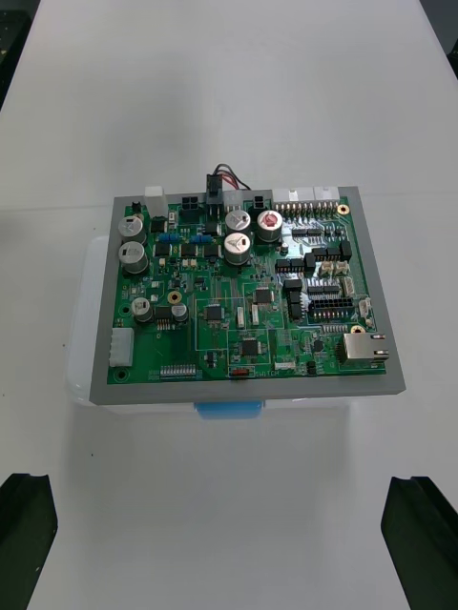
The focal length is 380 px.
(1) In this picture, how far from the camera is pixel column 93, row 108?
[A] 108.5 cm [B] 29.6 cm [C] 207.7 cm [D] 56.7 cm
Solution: [D]
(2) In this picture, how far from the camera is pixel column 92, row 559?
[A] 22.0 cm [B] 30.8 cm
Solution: [B]
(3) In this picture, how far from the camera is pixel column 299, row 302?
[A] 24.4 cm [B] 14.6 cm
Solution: [A]
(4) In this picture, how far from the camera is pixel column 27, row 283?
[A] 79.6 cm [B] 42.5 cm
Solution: [B]
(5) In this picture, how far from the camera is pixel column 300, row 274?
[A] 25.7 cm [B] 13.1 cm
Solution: [A]
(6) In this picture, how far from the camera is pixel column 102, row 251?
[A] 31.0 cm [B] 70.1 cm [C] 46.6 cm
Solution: [A]
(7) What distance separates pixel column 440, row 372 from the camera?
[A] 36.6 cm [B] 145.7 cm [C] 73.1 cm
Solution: [A]
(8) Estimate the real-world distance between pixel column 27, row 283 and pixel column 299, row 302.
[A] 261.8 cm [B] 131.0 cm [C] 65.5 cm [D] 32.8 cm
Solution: [D]
